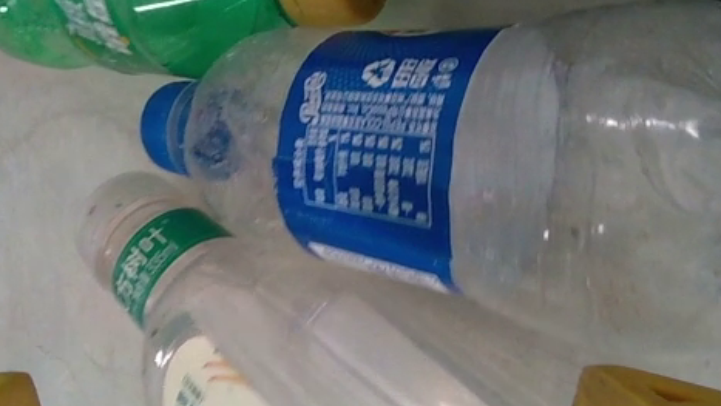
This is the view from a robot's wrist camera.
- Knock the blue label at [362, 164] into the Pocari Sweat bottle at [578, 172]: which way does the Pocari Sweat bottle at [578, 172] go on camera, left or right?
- Right
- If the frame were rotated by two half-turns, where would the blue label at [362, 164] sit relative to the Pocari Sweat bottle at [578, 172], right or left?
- Left
